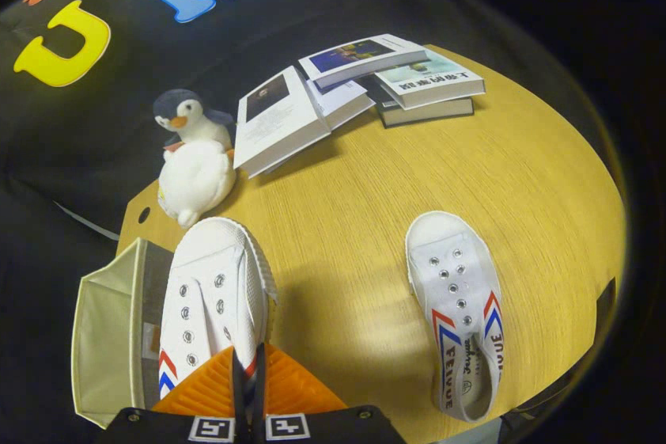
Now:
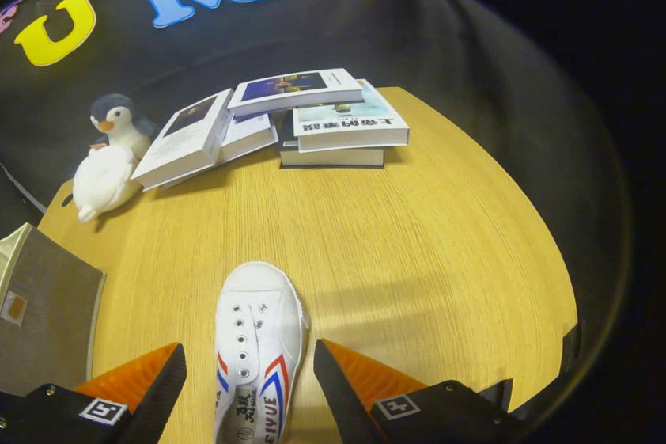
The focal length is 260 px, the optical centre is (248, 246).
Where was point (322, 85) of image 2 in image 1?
[387, 49]
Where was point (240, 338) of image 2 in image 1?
[451, 288]
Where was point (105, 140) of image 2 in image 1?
[177, 140]
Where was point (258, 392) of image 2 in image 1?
[481, 334]
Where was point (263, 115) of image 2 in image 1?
[349, 82]
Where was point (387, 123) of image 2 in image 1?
[464, 76]
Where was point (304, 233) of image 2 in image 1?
[445, 182]
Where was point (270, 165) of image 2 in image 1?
[373, 127]
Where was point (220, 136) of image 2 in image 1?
[318, 107]
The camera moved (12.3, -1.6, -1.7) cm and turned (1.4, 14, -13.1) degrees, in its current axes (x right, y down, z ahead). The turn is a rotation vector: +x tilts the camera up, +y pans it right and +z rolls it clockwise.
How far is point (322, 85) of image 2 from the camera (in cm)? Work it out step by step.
Same point in image 1: (387, 49)
Lens distortion: too large to triangulate
Estimated depth: about 35.7 cm
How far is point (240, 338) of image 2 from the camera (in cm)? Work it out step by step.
Same point in image 1: (451, 288)
Lens distortion: too large to triangulate
Estimated depth: about 21.7 cm
